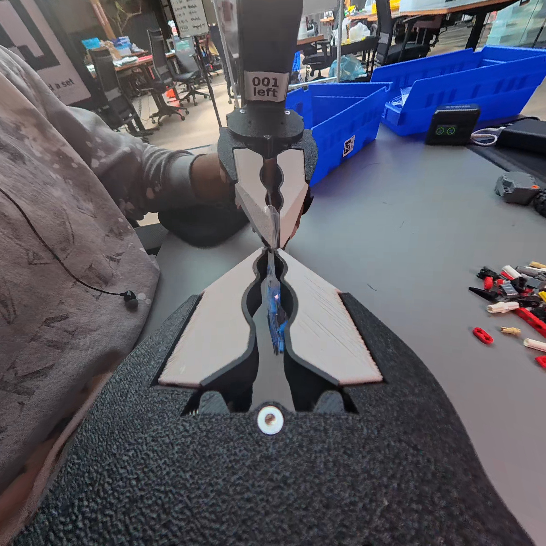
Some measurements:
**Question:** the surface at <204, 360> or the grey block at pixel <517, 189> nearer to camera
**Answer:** the surface at <204, 360>

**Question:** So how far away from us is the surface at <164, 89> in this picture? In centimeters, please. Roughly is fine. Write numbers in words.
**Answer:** three hundred sixty-five centimetres

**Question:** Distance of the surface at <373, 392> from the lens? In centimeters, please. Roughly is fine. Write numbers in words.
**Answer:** six centimetres

